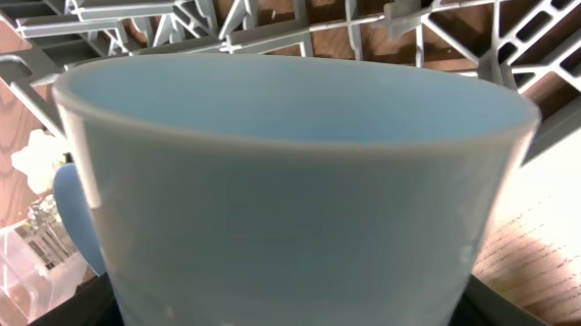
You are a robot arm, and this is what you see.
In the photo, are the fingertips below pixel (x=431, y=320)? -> No.
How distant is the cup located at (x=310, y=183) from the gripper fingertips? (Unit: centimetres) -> I'd put it at 6.2 cm.
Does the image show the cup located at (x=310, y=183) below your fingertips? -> No.
